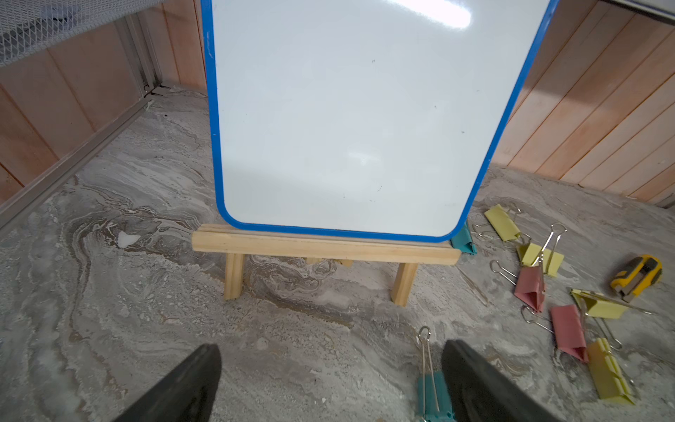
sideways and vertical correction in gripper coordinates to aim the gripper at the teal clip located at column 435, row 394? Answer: right: 8.5 centimetres; down: 12.1 centimetres
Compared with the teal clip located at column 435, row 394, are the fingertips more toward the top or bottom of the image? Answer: top
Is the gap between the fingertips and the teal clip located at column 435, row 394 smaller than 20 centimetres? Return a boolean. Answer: true
